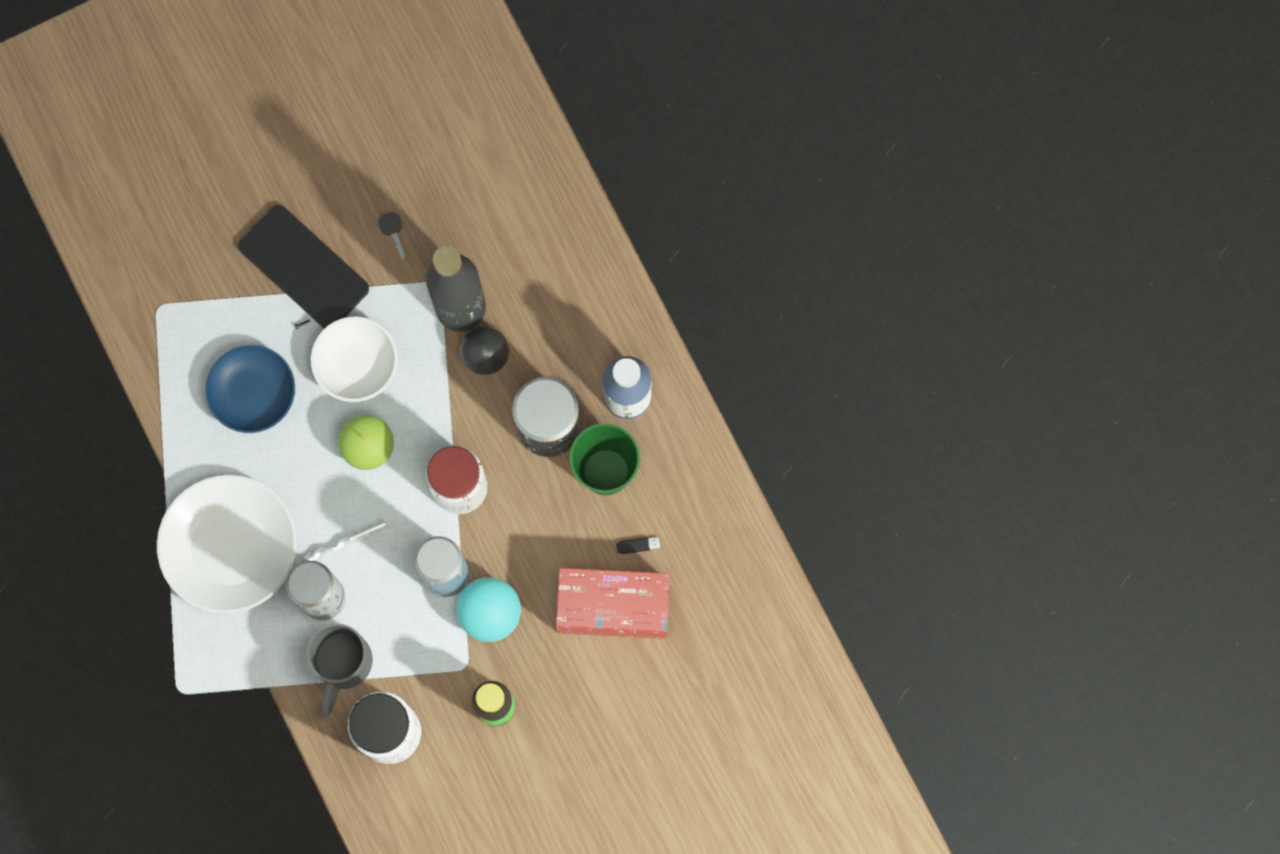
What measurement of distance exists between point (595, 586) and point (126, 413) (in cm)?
107.2

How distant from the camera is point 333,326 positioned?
3.226 meters

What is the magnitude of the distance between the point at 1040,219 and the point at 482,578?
121.2 cm

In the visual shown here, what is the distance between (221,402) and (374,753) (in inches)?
18.68

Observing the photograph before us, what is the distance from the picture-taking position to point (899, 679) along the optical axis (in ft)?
12.655

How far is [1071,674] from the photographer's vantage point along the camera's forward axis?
12.657ft

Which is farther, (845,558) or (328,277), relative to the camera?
(845,558)

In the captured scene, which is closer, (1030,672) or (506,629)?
(506,629)

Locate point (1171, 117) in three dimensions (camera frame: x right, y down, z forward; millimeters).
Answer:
(766, -446, 4005)

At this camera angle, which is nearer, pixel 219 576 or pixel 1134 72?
pixel 219 576

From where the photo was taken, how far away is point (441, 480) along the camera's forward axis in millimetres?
3107

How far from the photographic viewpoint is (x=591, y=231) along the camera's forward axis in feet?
10.749

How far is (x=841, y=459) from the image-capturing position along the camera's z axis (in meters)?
3.914

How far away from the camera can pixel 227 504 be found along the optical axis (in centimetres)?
321.0

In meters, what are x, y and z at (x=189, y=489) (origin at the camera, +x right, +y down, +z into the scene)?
(-0.518, 0.072, 3.194)

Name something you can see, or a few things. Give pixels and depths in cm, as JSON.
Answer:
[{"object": "bowl", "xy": [354, 359], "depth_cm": 324.3}, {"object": "cup", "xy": [605, 458], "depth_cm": 322.2}]

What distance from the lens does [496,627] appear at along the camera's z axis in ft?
10.257

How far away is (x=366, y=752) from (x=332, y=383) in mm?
451
